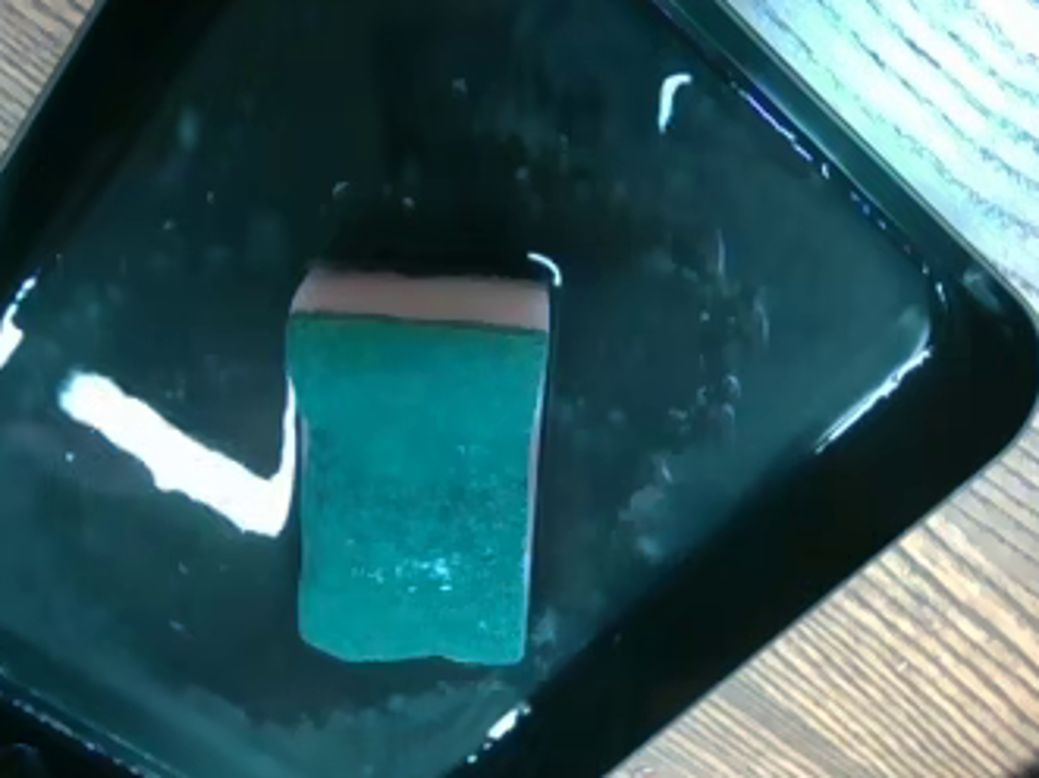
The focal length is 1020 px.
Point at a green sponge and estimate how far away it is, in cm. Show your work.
Pixel: (415, 349)
Edge pixels: (302, 463), (531, 476)
Size in the image = √((531 - 302)² + (476 - 463)²) = 229 px
True size ≈ 5.0 cm
Depth = focal length · true size / size in the image = 1020 · 5.0 / 229 = 22.3 cm
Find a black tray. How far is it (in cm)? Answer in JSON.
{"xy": [409, 76], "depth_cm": 21.3}
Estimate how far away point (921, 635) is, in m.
0.286
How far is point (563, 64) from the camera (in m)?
0.212
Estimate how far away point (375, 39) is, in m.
0.210
